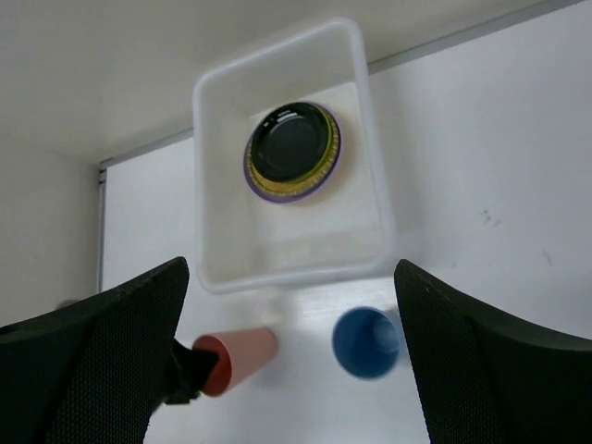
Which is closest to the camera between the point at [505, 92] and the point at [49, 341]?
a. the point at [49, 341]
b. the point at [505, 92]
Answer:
a
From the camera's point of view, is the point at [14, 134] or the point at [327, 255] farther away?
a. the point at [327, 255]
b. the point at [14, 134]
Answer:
b
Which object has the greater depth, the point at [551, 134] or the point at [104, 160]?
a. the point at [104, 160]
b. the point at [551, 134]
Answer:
a
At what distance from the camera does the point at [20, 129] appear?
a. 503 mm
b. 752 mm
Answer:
b
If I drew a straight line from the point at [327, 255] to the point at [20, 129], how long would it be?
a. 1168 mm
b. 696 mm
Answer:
b
